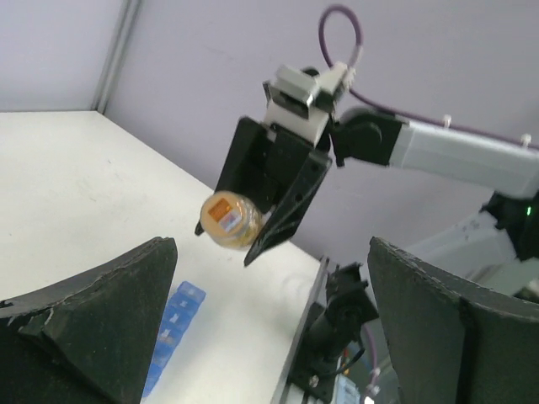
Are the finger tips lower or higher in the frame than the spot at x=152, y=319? higher
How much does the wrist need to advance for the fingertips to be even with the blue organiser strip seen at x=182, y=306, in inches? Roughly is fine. 4 inches
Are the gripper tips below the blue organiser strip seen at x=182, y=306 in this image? no
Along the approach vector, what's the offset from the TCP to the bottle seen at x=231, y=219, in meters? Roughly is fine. 0.08 meters
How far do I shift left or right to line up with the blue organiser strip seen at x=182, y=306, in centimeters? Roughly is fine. 12 centimeters to the left
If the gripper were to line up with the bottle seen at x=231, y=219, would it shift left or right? left
